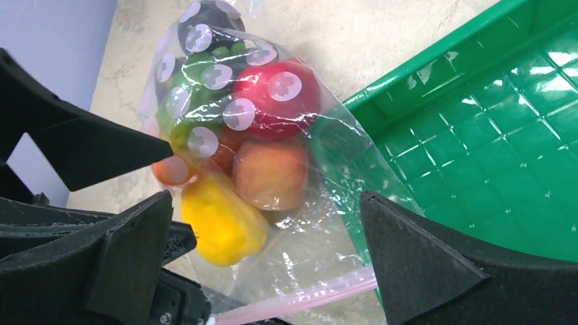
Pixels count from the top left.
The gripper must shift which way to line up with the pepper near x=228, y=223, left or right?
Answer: Left, no doubt.
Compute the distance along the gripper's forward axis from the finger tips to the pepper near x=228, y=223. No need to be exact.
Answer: Approximately 3 inches.
